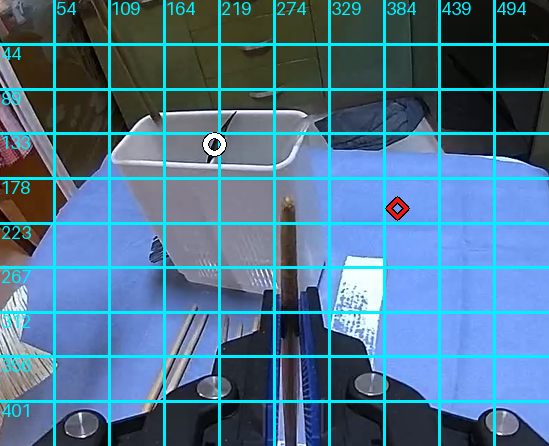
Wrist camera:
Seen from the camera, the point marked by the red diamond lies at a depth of 0.427 metres.
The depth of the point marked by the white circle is 0.326 metres.
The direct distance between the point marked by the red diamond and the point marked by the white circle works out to 0.208 metres.
